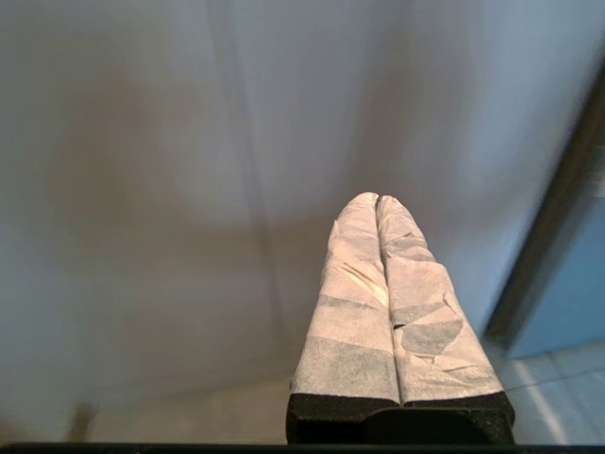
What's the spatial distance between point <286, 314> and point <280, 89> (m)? Somewhere around 0.522 m.
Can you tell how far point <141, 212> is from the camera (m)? 0.649 m, roughly.
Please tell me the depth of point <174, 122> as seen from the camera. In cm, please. It's about 55.3 cm away.
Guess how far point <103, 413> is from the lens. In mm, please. Somewhere near 1077 mm.
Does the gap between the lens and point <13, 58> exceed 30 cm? yep
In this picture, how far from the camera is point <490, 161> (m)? Estimated at 0.678 m.
